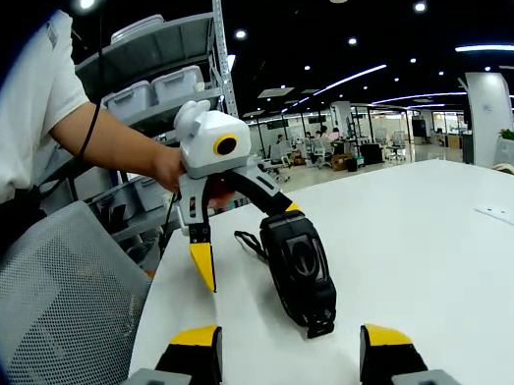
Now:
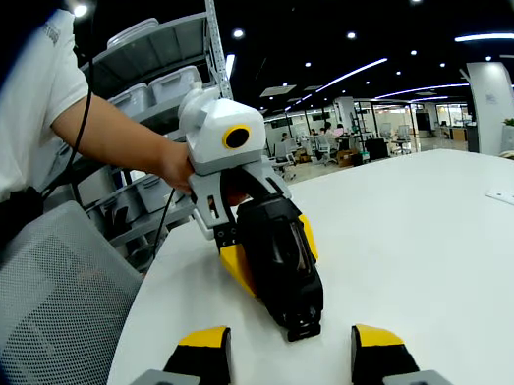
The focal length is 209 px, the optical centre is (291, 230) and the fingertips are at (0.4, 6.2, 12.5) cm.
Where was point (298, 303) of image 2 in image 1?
[315, 306]
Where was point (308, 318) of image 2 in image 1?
[324, 318]
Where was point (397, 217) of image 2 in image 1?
[394, 229]
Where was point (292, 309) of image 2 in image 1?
[309, 311]
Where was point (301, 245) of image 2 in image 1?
[320, 256]
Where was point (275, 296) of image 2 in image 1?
[297, 299]
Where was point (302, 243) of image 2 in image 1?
[321, 255]
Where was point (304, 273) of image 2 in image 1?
[321, 280]
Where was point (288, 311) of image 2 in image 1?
[306, 312]
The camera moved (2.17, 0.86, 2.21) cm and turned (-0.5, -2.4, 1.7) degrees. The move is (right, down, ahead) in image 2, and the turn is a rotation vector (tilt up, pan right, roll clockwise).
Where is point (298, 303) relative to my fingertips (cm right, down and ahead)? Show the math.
Same point in image 1: (315, 306)
Lens distortion: small
Without the rotation = (315, 306) rotated by (0.5, 2.4, -1.7) degrees = (326, 304)
Parallax in x = 326 − 298 = 28 px
Pixels from centre = 326 − 291 = 35 px
Depth = (focal length × move right − pixels from centre × move ahead) ÷ parallax = (209 × 2.17 − 35 × 2.21) ÷ 28 = (453.53 − 77.35) ÷ 28 = 376.18 ÷ 28 = 13.4 cm
Right of the camera ≈ 0.4 cm
Down from the camera ≈ 5.0 cm
Offset = (right, down, depth) − fingertips = (0.4, 5.0, 13.4) − (0.4, 6.2, 12.5) = (0.0, -1.2, 0.9) cm
Is that point where the fingertips would close? maybe
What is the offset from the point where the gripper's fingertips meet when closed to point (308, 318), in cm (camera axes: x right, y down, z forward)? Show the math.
Same point in image 1: (324, 318)
Lens distortion: small
Without the rotation = (324, 318) rotated by (0.5, 2.4, -1.7) degrees = (335, 315)
Parallax in x = 335 − 308 = 27 px
Pixels from centre = 335 − 291 = 44 px
Depth = (focal length × move right − pixels from centre × move ahead) ÷ parallax = (209 × 2.17 − 44 × 2.21) ÷ 27 = (453.53 − 97.24) ÷ 27 = 356.29 ÷ 27 = 13.2 cm
Right of the camera ≈ 1.2 cm
Down from the camera ≈ 6.0 cm
Offset = (right, down, depth) − fingertips = (1.2, 6.0, 13.2) − (0.4, 6.2, 12.5) = (0.8, -0.2, 0.7) cm
Is that point where the fingertips would close? maybe
